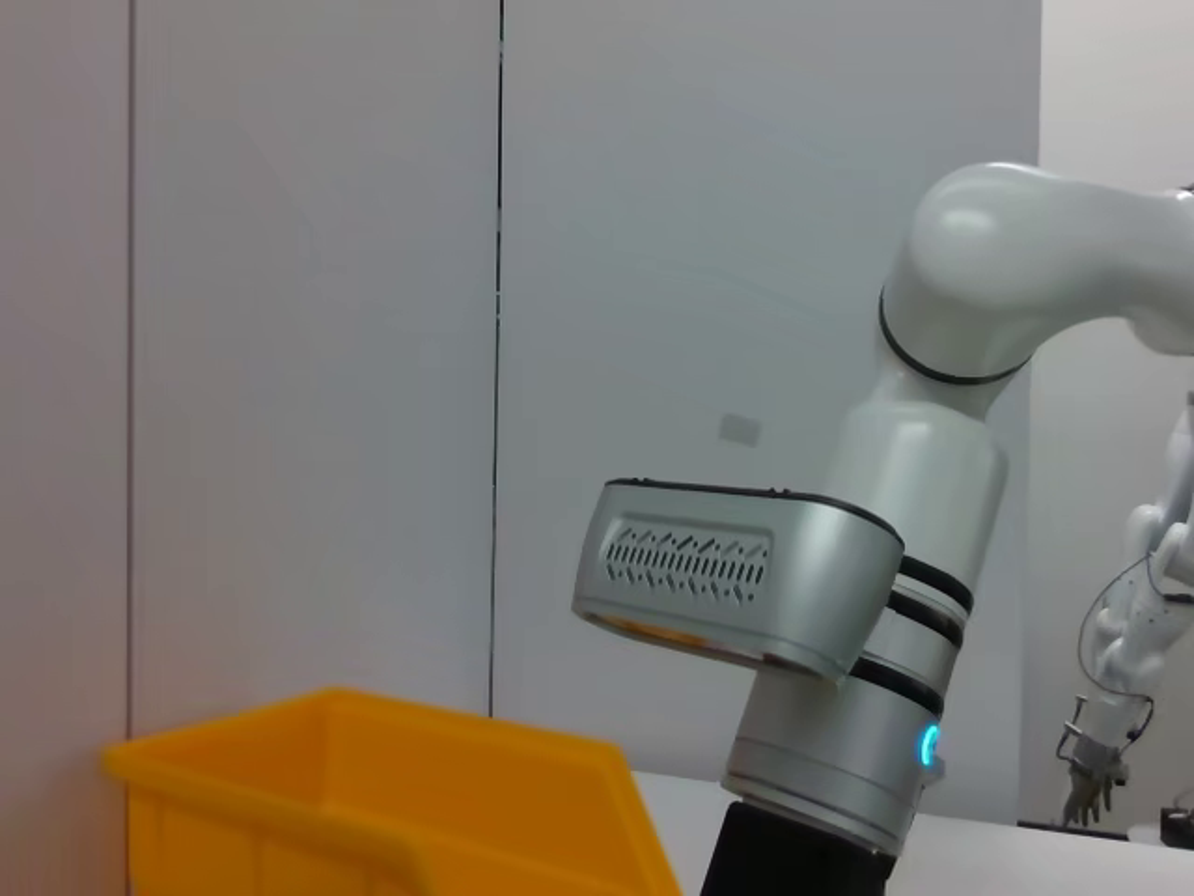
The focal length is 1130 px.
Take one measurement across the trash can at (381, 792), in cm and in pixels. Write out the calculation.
Actual size ≈ 22.4 cm
Edge pixels: (125, 792), (638, 792)
Apparent size = 638 − 125 = 513 px
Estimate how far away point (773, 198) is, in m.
0.843
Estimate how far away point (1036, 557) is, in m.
2.344
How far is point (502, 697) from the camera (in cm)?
91.3
